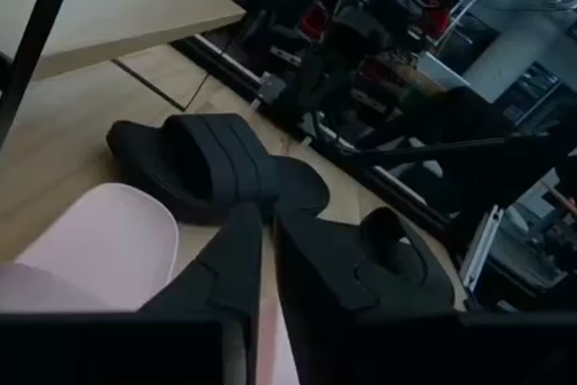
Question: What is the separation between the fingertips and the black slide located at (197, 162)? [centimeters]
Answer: I estimate 27.7 centimeters.

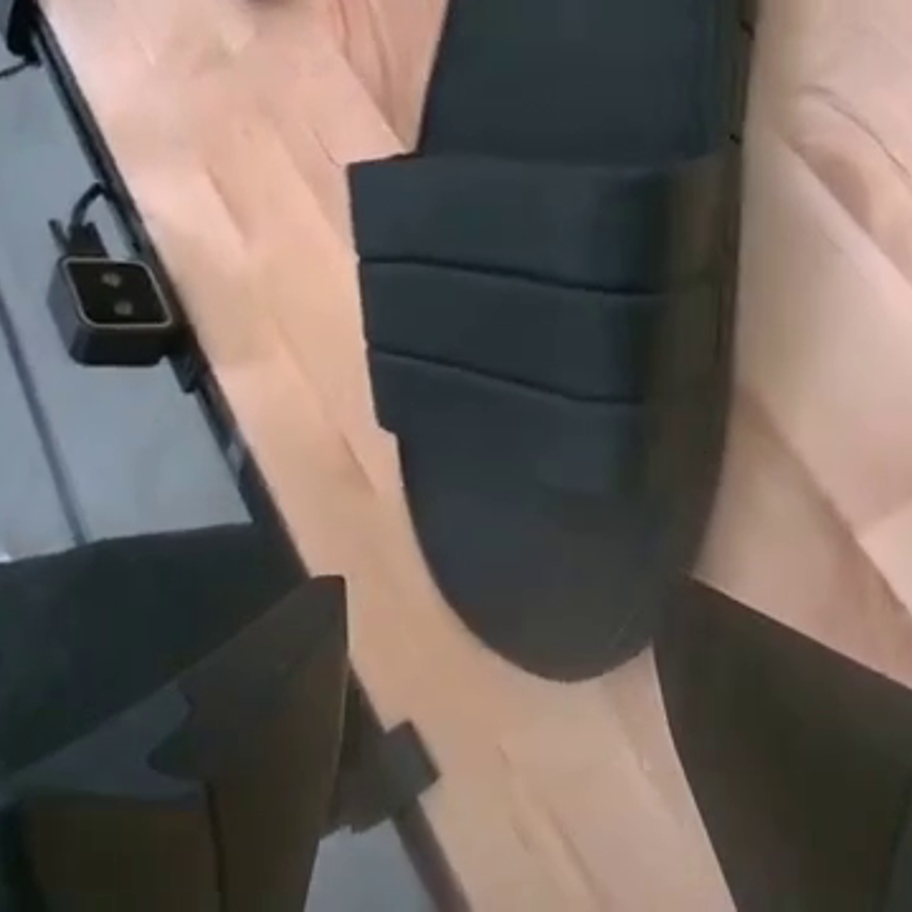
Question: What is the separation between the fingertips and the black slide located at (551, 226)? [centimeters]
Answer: I estimate 10.1 centimeters.

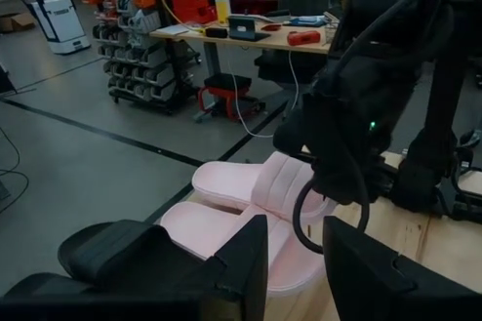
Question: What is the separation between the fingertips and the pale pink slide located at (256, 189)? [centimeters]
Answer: I estimate 36.0 centimeters.

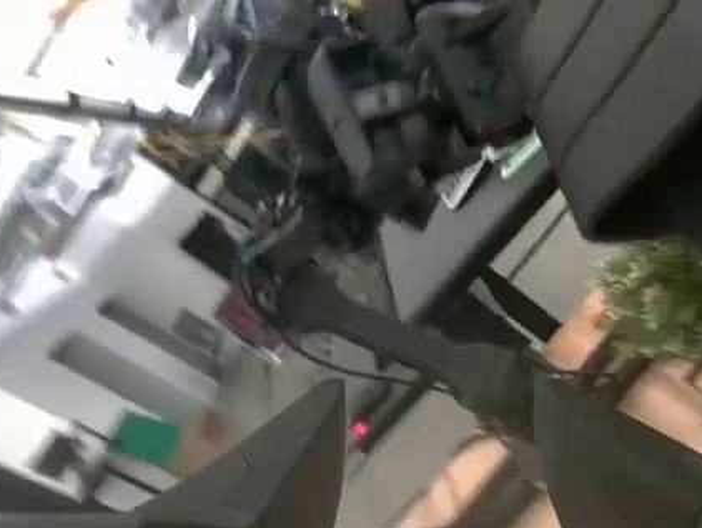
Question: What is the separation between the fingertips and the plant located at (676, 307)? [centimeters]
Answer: I estimate 36.8 centimeters.

